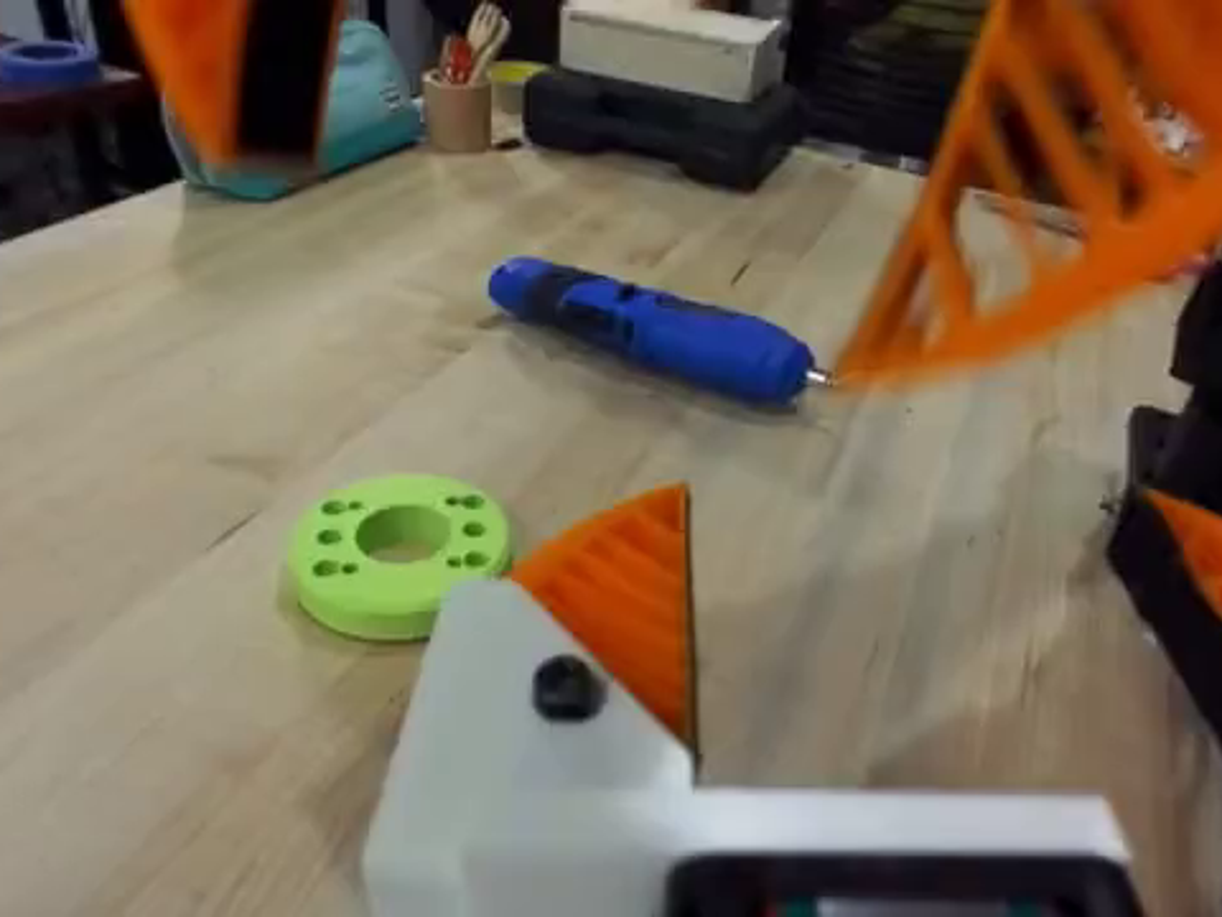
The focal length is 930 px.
> Does the blue screwdriver measure less than 3 cm from side to side? (Y/N)
N
> Okay, and how long is the blue screwdriver in cm?
21.6
